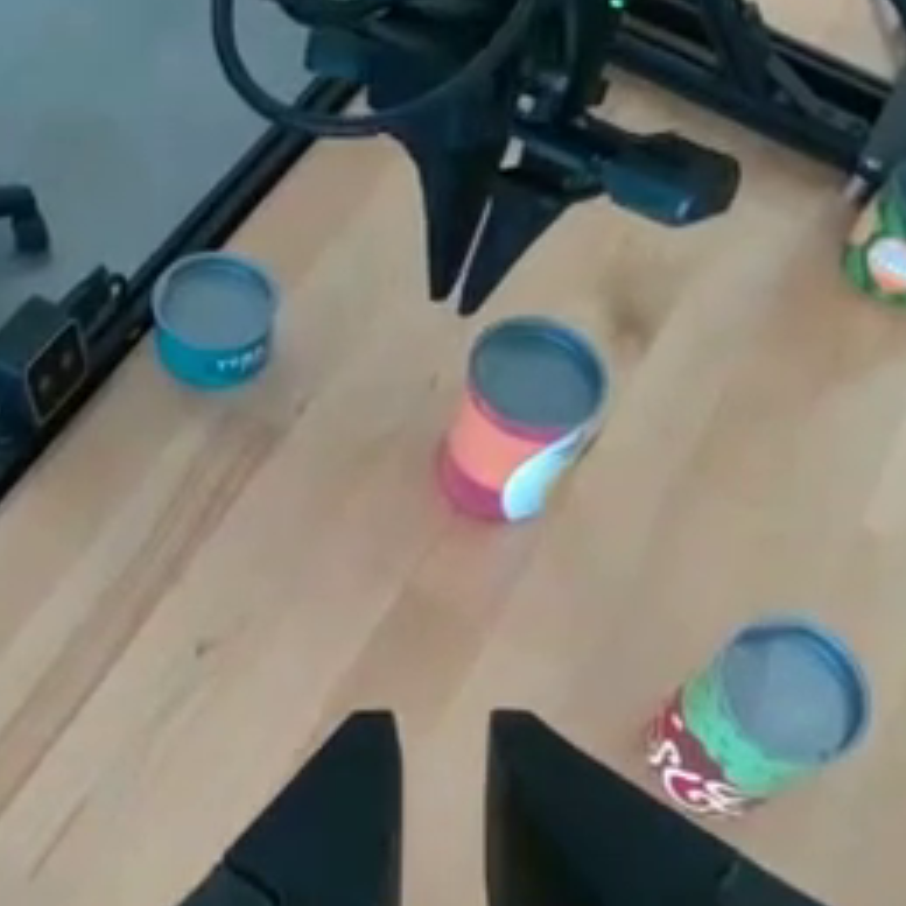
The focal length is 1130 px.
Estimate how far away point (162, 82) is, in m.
1.842
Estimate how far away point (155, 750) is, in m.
0.506
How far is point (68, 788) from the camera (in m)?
0.495
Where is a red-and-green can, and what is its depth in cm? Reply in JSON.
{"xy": [760, 722], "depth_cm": 45.1}
